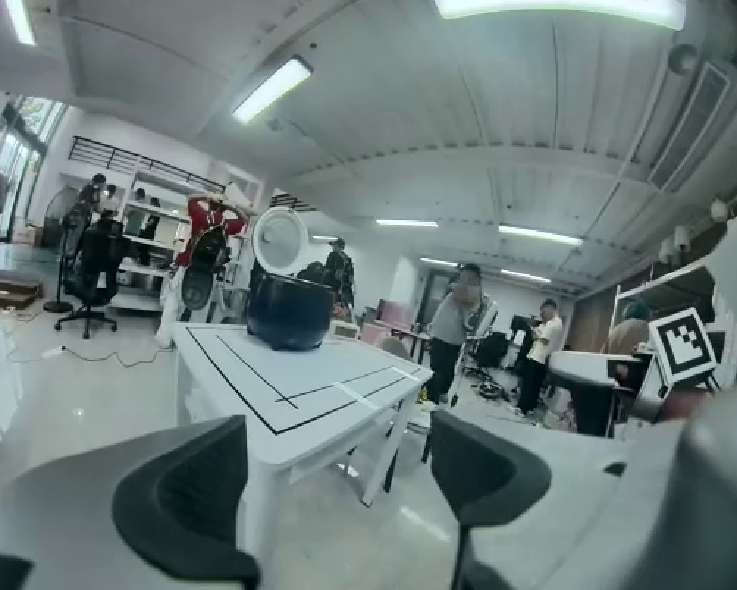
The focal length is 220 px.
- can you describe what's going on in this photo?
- it's a wide, fisheye-style view of a bright indoor workspace, with dark gripper jaws in the foreground facing a white table. a dark, rounded pot-like appliance with its lid open sits on the table, which has black lines marked on top. several people are standing around in the background among shelves, desks and office chairs.
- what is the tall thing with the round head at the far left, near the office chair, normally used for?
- it looks like a standing fan, which is used to blow air around and cool people down.
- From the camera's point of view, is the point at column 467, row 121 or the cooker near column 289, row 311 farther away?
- The more distant is the point at column 467, row 121.
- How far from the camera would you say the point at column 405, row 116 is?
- Looks like 1.97 m.
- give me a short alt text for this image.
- a gripper's view of an open dark cooker on a white table in a busy workshop.
